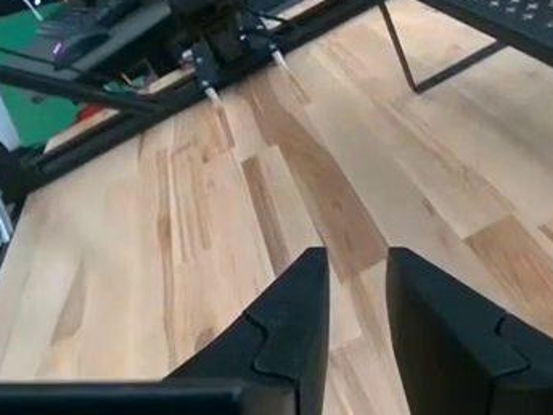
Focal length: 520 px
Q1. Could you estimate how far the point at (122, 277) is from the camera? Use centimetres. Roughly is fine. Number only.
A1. 51

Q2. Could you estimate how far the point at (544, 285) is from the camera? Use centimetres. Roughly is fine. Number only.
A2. 30

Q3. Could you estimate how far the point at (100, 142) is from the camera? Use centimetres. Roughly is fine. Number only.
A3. 77

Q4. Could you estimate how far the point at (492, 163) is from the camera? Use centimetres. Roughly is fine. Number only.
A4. 39

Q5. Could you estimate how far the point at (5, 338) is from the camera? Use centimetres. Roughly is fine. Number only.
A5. 52

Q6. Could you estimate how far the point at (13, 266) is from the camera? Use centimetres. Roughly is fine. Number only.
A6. 63

